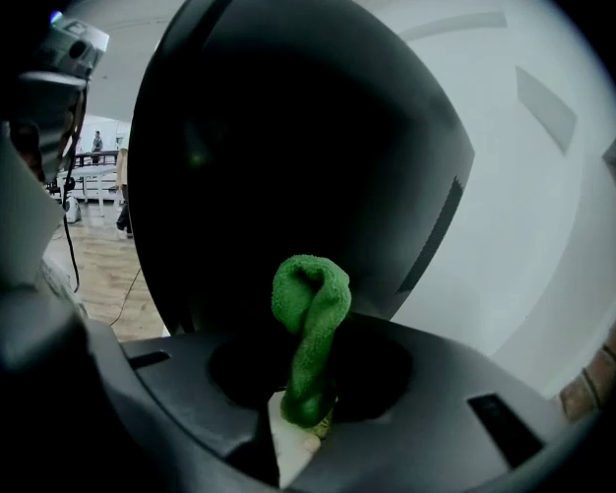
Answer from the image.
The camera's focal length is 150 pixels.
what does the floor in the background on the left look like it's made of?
light wood or wood-look planks
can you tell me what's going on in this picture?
a fisheye wrist-camera view shows a twisted green cloth held upright at the gripper, with a big black panel behind it and a room with a pale wooden floor off to the left.
The twisted cloth near column 310, row 297 — depth? Measure in cm. A rough figure will do.
9
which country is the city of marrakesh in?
morocco
